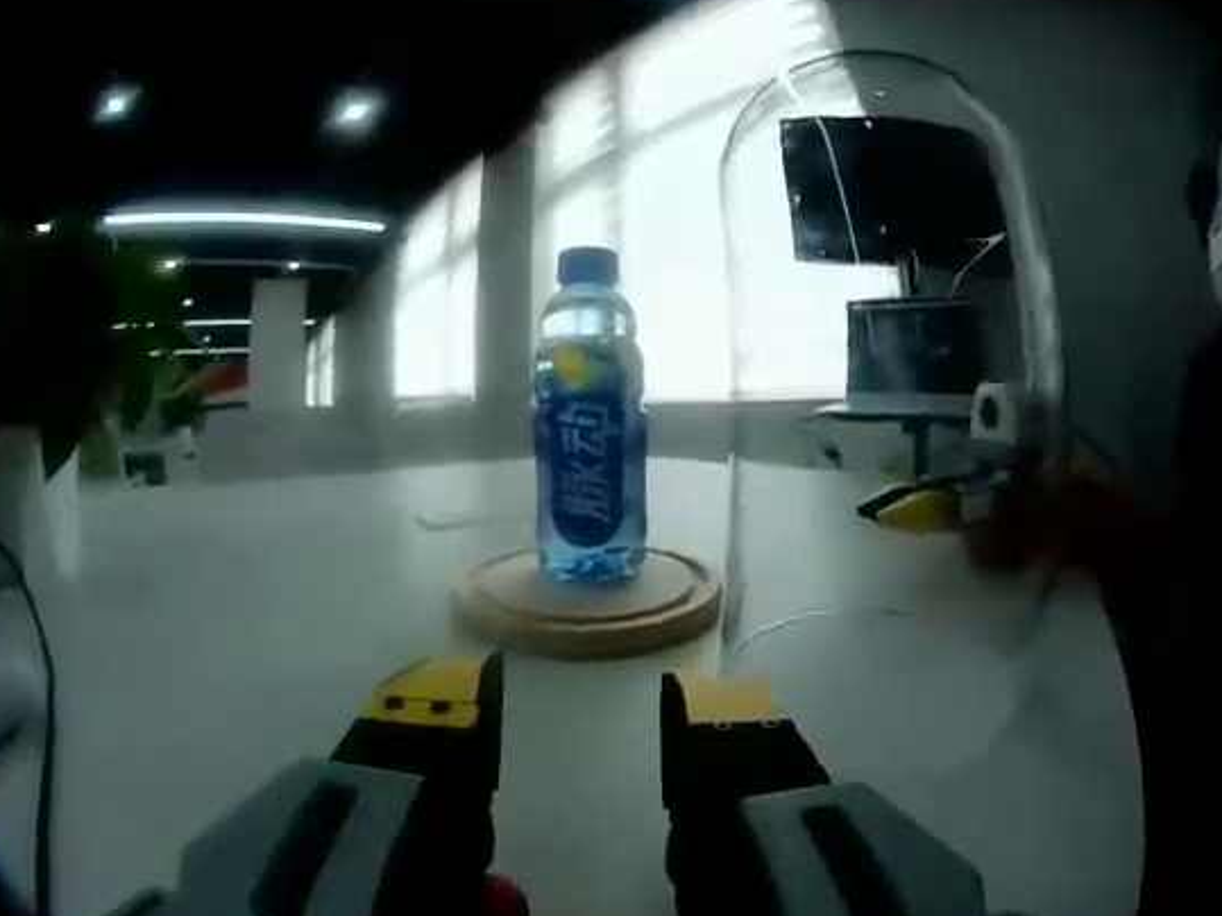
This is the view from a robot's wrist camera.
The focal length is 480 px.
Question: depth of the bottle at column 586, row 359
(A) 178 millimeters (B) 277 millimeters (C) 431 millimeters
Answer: (B) 277 millimeters

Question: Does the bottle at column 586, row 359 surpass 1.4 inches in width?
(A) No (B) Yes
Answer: (B) Yes

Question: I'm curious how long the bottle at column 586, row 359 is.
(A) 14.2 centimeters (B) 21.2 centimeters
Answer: (B) 21.2 centimeters

